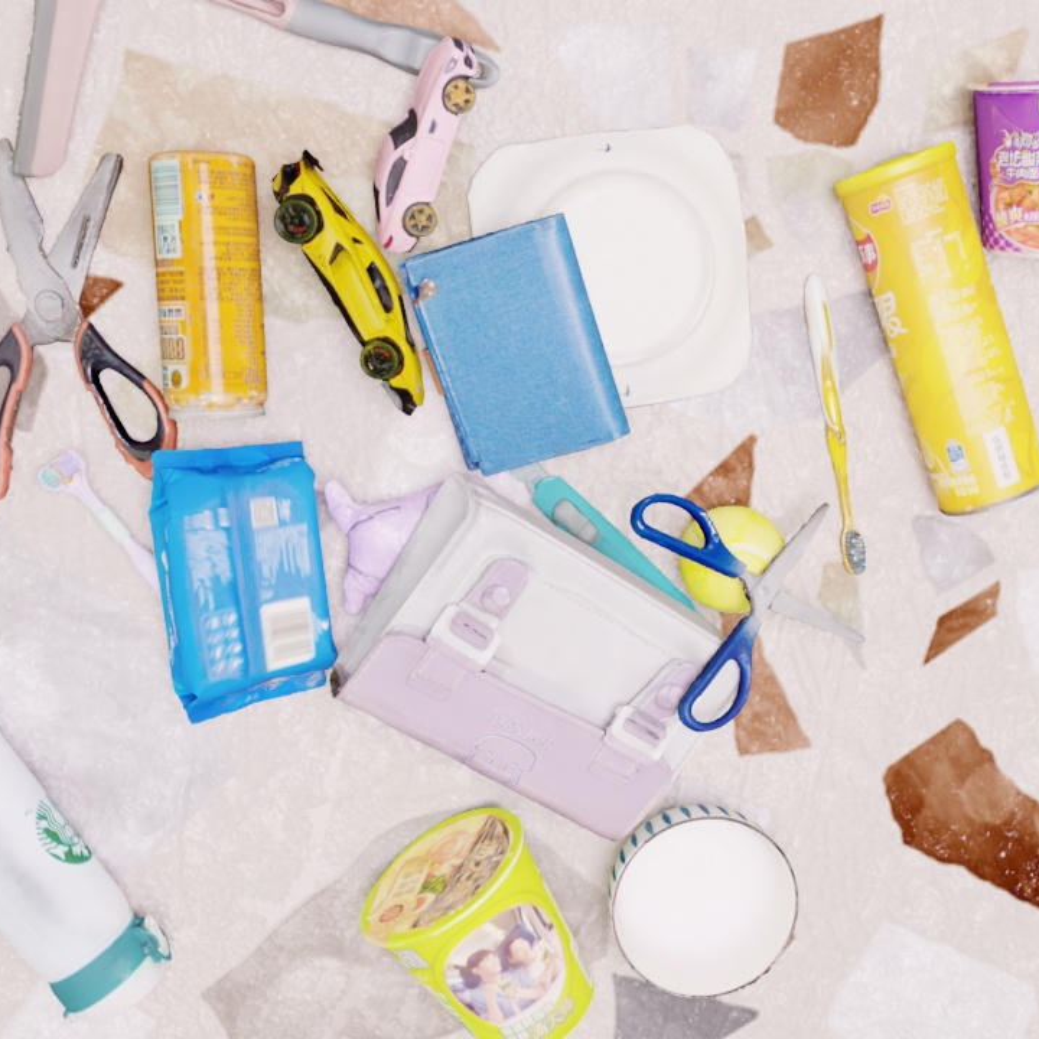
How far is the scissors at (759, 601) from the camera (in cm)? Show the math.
Edges: (659, 493), (718, 729)
True size across the view ≈ 13.8 cm
Apparent size = √((718 - 659)² + (729 - 493)²) = 243 px
Focal length ≈ 1320 px
Depth = focal length · true size / apparent size = 1320 · 13.8 / 243 = 75.0 cm
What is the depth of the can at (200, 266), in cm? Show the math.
Edges: (201, 151), (216, 414)
True size across the view ≈ 14.8 cm
Apparent size = √((216 - 201)² + (414 - 151)²) = 263 px
Depth = focal length · true size / apparent size = 1320 · 14.8 / 263 = 74.3 cm
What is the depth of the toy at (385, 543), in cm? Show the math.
Edges: (346, 488), (346, 614)
True size across the view ≈ 7.5 cm
Apparent size = 614 - 488 = 126 px
Depth = focal length · true size / apparent size = 1320 · 7.5 / 126 = 78.6 cm
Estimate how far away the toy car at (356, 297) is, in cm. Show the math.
Edges: (279, 170), (422, 395)
True size across the view ≈ 15.1 cm
Apparent size = √((422 - 279)² + (395 - 170)²) = 267 px
Depth = focal length · true size / apparent size = 1320 · 15.1 / 267 = 74.7 cm
